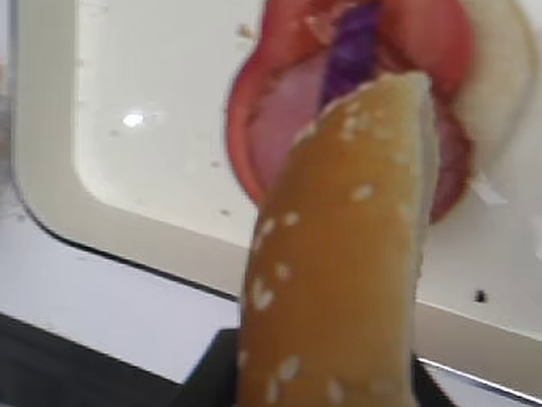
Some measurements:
Q1. How much more distant than the spot at pixel column 307, row 197 is the spot at pixel column 440, row 366? [m] Just the number.
A1. 0.163

Q2. Which lies at a shorter distance from the camera: the spot at pixel column 63, row 212 or the spot at pixel column 516, row 91?
A2. spot at pixel column 516, row 91

Q3. How distant is the spot at pixel column 60, row 275 from the spot at pixel column 440, row 366? [m] Just the number.
A3. 0.173

Q4. distance camera the spot at pixel column 60, row 275
[m] Just the number.
A4. 0.339

Q5. Can you tell how far the spot at pixel column 511, row 198 is from the camera? [m] Just the number.
A5. 0.245

Q6. Give the depth of the spot at pixel column 140, row 35 relative to the camera. [m] Just the number.
A6. 0.290

